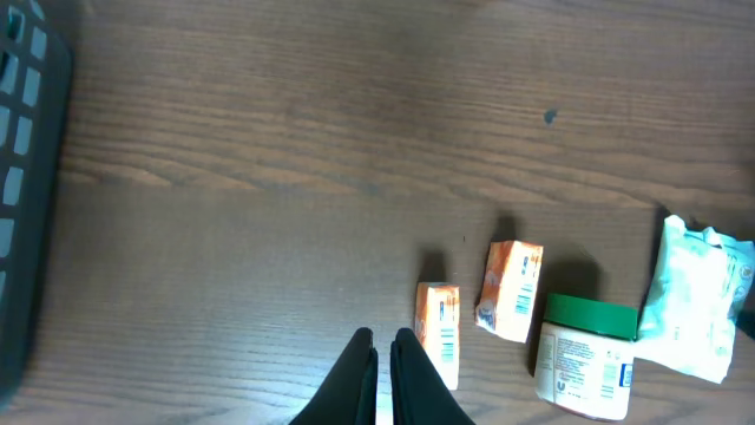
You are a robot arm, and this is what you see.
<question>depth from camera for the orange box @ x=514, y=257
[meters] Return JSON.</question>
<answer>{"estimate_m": 0.293}</answer>
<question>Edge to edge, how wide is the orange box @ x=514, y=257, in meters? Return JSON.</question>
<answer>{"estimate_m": 0.042}</answer>
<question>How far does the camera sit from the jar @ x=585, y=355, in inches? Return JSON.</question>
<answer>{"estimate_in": 11.0}</answer>
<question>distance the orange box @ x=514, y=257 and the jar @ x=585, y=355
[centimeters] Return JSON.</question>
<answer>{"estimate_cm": 8.6}</answer>
